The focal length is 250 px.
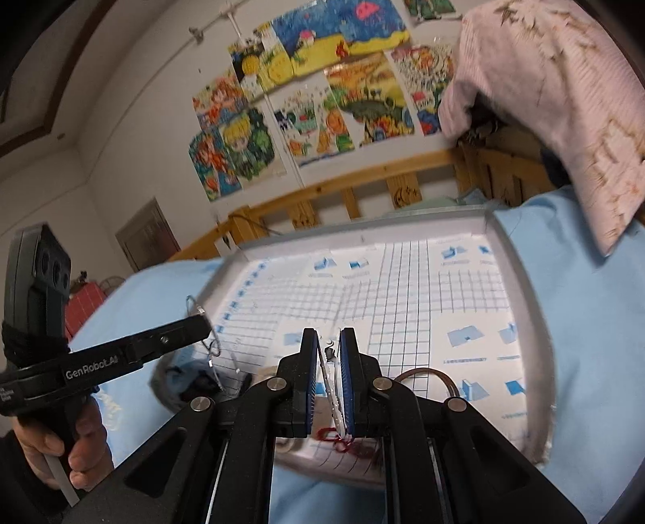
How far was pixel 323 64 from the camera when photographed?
2.365 feet

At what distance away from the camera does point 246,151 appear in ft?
3.303

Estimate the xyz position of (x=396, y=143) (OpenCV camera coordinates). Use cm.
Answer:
(27.5, -49.4, 83.4)

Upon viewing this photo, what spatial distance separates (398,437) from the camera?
0.163 feet

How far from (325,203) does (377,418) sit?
39.92 inches

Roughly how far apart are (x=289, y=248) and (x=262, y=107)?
2.933 ft

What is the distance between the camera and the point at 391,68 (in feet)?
2.199

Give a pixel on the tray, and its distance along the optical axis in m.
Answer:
(407,290), 0.214 m

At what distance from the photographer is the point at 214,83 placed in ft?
2.756

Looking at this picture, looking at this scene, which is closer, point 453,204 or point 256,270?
point 256,270

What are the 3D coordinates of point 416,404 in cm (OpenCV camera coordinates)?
(2.7, 3.9, 6.2)

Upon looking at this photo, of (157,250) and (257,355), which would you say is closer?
(257,355)

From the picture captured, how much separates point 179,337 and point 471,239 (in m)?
0.279

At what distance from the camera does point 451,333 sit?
16.5 cm

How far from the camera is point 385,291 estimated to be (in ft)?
0.735

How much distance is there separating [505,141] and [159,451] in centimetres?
75.9

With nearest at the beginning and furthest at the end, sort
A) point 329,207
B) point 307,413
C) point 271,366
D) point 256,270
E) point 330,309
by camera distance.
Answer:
point 307,413
point 271,366
point 330,309
point 256,270
point 329,207

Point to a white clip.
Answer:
(331,387)

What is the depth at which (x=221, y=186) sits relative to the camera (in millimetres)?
1142
